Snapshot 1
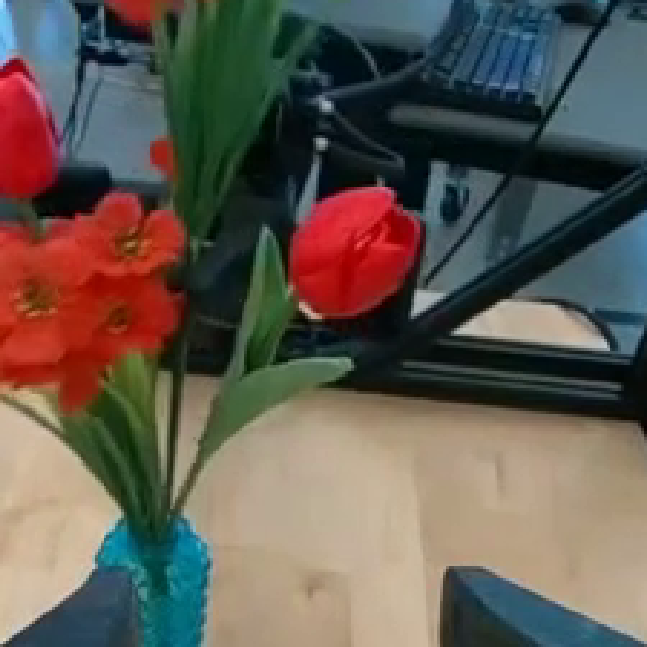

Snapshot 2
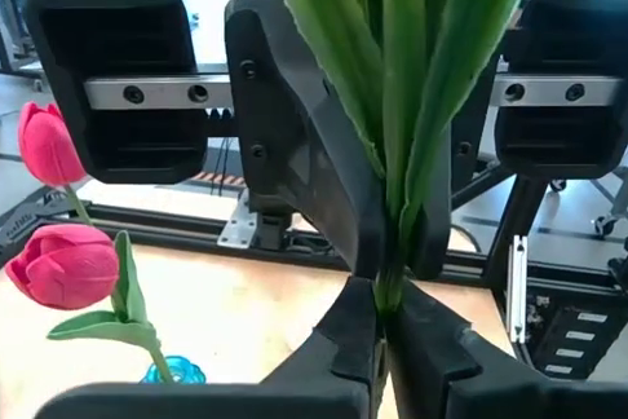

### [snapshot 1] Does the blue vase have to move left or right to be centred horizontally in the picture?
right

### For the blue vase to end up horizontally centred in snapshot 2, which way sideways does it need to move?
right

